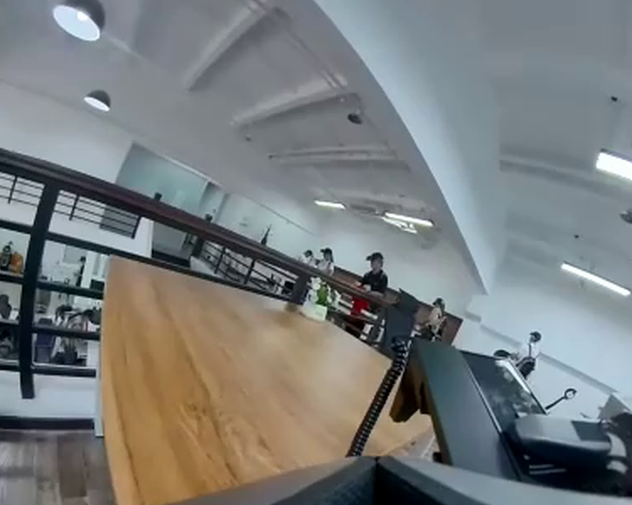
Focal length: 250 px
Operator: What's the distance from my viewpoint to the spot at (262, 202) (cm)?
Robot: 688.7 centimeters
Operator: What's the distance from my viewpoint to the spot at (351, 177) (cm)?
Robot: 593.4 centimeters
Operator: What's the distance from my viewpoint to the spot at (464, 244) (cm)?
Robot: 302.8 centimeters
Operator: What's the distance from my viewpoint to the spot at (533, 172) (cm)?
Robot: 266.6 centimeters
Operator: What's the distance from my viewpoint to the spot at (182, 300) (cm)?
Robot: 66.2 centimeters
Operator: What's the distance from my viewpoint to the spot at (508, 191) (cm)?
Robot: 334.3 centimeters
